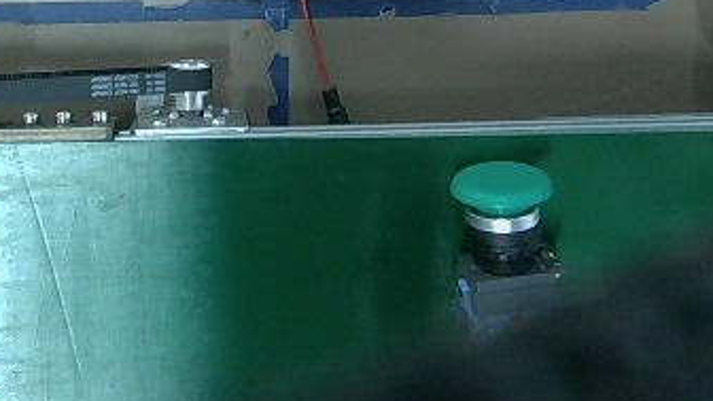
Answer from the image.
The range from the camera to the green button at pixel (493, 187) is 39.6 cm.
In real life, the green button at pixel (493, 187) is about 4.0 cm long.
